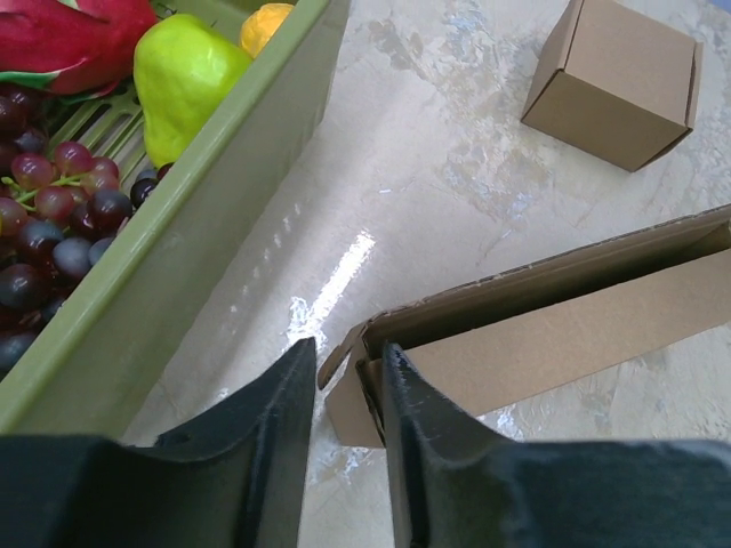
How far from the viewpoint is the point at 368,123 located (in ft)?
1.17

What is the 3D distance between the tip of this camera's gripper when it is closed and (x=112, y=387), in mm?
105

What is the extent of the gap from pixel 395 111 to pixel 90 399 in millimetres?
298

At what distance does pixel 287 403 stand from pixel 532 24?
1.527 ft

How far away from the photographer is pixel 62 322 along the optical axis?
114mm

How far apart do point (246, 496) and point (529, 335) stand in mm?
136

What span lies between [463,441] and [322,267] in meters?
0.24

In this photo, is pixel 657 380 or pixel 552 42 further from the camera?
pixel 552 42

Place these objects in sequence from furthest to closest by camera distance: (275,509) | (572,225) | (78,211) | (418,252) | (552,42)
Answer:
1. (552,42)
2. (572,225)
3. (418,252)
4. (78,211)
5. (275,509)

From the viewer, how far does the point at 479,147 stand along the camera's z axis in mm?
367

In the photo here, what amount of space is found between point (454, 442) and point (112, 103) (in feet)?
1.09

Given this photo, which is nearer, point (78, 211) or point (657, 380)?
point (78, 211)

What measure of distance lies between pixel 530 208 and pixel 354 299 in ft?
0.54

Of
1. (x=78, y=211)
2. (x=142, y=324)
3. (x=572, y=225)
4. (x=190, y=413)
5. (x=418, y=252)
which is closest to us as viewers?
(x=142, y=324)

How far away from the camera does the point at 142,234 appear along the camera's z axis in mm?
126

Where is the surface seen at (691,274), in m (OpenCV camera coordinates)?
(0.140, -0.001, 0.194)

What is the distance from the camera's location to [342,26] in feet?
0.81

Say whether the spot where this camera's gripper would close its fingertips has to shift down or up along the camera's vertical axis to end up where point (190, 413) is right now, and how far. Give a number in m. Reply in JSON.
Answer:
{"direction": "down", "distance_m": 0.057}

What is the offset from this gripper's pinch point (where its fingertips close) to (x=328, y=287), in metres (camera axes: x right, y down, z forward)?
(-0.022, -0.018, 0.157)

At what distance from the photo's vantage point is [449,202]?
34.5 cm

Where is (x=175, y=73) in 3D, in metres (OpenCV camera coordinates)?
(-0.107, -0.111, 0.240)

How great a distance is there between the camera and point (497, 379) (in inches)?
6.53

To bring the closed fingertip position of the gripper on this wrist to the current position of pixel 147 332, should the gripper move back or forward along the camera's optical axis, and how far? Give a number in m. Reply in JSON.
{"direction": "forward", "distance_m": 0.038}

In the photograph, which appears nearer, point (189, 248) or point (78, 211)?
point (189, 248)

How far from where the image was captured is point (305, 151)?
0.34m

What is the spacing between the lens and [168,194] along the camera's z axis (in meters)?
0.13

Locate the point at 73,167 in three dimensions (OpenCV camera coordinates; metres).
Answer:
(-0.174, -0.064, 0.256)
